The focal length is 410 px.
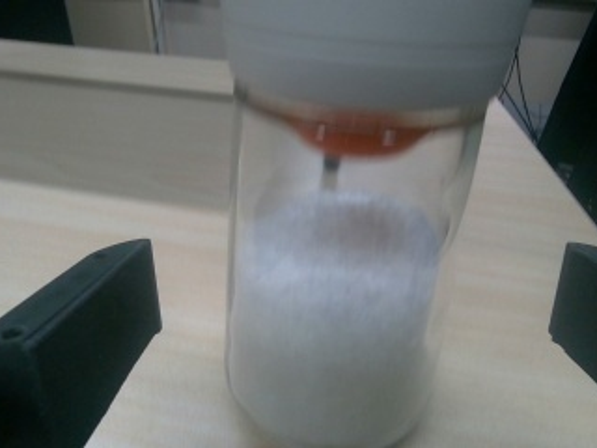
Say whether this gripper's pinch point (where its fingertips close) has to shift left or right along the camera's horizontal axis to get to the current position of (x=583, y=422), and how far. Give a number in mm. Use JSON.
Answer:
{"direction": "right", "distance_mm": 79}

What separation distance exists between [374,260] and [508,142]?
12.17 inches

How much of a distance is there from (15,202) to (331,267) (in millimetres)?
217

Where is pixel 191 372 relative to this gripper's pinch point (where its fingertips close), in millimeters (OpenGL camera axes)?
(-50, -45, -29)

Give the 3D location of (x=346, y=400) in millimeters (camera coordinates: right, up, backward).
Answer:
(12, -43, -98)

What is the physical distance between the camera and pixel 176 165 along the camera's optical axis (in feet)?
0.896

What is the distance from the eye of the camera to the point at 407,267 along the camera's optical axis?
8.7cm

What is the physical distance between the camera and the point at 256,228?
0.289ft

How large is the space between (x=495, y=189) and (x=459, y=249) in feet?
0.272

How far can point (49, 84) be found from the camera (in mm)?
411

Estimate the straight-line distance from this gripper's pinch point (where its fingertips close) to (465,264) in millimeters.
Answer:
109

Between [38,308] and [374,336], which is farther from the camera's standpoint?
[374,336]

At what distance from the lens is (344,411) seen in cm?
9.9

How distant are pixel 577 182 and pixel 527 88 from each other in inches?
16.96

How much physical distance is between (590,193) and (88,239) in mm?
1370

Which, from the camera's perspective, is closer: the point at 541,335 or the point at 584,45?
the point at 541,335

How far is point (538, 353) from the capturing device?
15.0 centimetres

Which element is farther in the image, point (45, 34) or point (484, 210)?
point (45, 34)

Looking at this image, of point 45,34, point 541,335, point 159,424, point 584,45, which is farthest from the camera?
point 45,34

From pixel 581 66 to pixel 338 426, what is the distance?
1.292 meters

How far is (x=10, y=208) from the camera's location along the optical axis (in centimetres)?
22.3

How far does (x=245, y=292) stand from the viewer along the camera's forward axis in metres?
0.097

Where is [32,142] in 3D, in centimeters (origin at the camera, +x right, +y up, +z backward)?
(-18.9, 5.8, -29.5)

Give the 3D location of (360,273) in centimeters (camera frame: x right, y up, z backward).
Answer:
(1.3, -1.1, -8.6)

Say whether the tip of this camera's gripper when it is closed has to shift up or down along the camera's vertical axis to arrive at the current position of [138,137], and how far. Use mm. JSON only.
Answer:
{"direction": "up", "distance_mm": 72}

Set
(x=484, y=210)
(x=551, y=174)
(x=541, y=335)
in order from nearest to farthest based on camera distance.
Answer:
1. (x=541, y=335)
2. (x=484, y=210)
3. (x=551, y=174)

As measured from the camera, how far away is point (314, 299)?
0.290 ft
